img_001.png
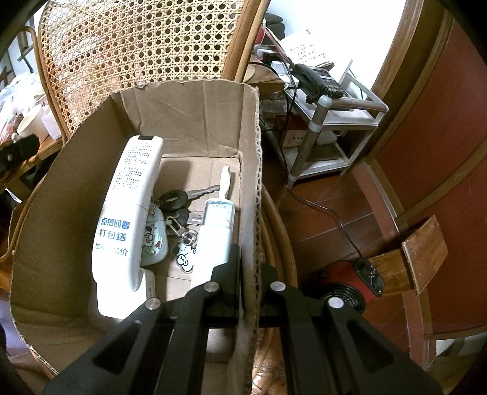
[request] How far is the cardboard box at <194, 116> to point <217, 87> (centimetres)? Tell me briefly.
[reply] Roughly 4.2 centimeters.
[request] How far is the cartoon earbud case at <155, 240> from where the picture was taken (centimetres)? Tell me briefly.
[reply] About 15.1 centimeters.
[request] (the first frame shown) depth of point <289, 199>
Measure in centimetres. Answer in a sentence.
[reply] Its depth is about 73.6 centimeters.
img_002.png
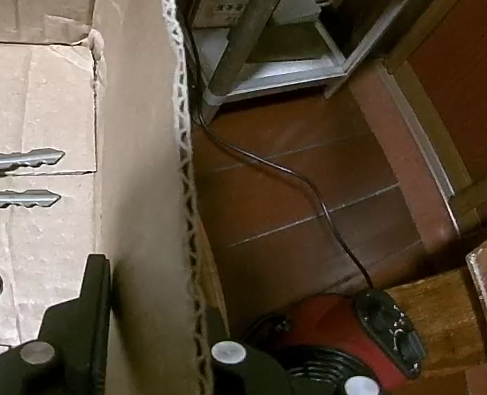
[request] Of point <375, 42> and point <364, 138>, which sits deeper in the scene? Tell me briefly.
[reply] Point <364, 138>.
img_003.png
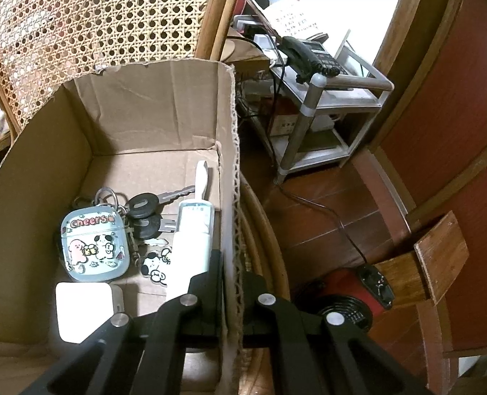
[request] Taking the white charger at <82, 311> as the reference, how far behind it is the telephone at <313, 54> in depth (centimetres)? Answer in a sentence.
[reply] The telephone at <313, 54> is farther by 37.1 centimeters.
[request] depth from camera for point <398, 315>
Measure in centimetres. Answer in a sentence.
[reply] It's 57.8 centimeters away.
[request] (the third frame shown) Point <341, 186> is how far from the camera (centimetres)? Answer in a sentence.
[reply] It's 80.7 centimeters away.
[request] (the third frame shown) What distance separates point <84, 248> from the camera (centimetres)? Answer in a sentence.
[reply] It's 12.0 centimeters away.
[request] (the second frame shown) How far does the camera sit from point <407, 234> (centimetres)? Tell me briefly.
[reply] Roughly 85.9 centimeters.
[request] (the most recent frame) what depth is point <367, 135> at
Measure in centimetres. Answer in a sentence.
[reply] Its depth is about 86.0 centimeters.
